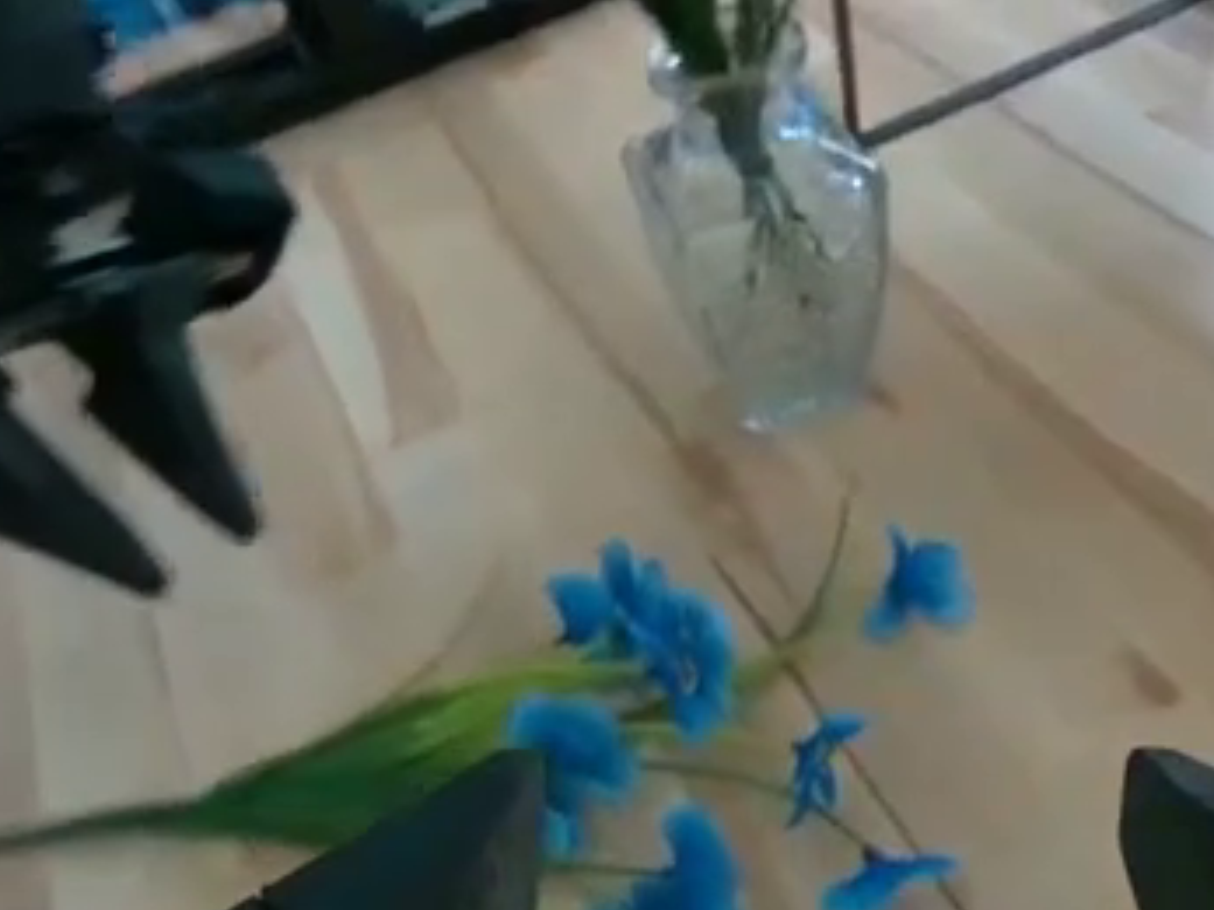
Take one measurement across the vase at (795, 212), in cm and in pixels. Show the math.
True span ≈ 7.3 cm
Edge pixels: (654, 260), (883, 183)
Span in the image = √((883 − 654)² + (260 − 183)²) = 242 px
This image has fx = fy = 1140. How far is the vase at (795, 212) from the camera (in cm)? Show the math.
Depth = focal length × true span ÷ span in the image = 1140 × 7.3 ÷ 242 = 34.4 cm
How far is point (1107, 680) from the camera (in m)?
0.317
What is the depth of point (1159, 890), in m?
0.098
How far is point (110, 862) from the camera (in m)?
0.334
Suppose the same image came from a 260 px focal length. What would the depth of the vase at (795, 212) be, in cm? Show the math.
Depth = focal length × true span ÷ span in the image = 260 × 7.3 ÷ 242 = 7.8 cm
